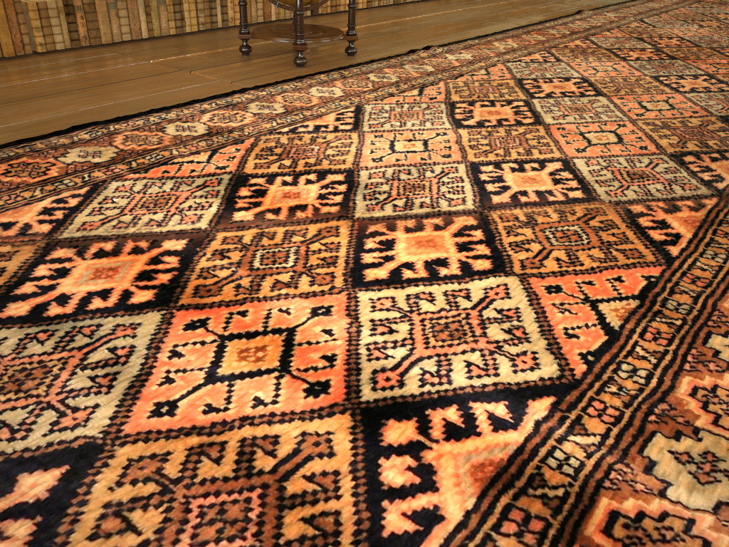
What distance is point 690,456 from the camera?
184cm

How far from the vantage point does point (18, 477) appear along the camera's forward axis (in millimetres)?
1693

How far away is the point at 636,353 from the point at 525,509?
0.90 metres

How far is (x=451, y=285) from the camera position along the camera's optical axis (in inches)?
104

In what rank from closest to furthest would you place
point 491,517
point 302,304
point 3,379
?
point 491,517 < point 3,379 < point 302,304

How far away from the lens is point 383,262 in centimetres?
279

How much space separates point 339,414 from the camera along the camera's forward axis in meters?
1.95

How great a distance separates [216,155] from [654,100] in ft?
12.6

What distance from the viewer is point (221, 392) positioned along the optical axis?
202cm

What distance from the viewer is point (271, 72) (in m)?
5.95

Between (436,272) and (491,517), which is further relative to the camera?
(436,272)

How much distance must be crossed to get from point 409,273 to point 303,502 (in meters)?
1.27

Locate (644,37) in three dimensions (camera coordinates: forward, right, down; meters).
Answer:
(8.30, 3.68, -3.27)

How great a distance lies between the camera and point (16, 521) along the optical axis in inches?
61.9

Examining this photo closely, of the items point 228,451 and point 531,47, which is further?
point 531,47

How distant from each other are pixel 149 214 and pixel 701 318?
2.52 metres

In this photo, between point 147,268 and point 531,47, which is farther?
point 531,47

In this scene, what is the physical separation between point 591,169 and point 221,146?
2.33m

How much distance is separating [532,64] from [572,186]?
336 cm

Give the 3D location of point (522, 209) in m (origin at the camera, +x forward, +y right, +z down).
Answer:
(3.35, 0.84, -0.41)

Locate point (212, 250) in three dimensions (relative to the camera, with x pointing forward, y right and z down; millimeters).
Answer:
(2835, -683, -161)

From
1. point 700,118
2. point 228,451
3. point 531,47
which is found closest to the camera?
point 228,451

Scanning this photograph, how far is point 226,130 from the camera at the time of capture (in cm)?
430
